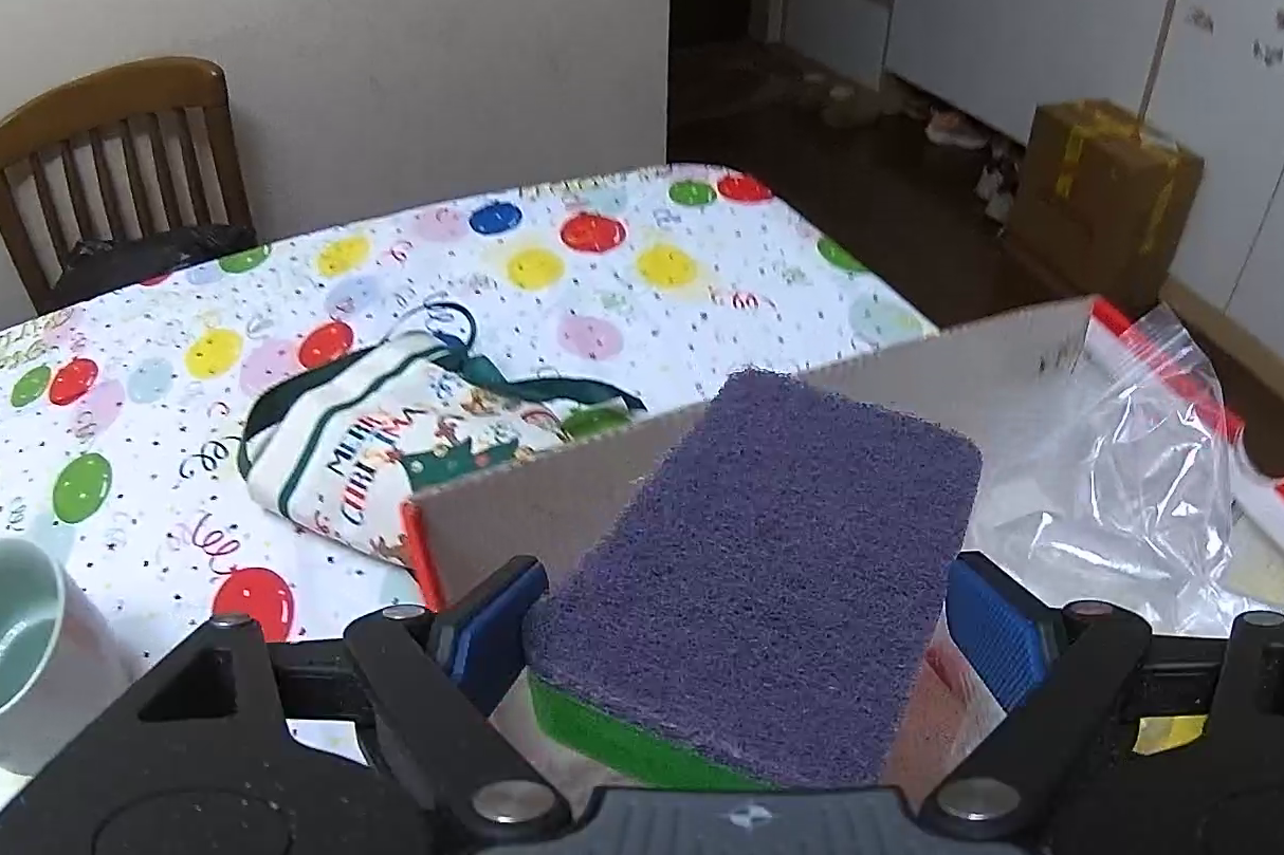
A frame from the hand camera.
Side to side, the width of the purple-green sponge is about 6.1 cm.
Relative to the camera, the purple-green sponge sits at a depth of 13.5 cm.
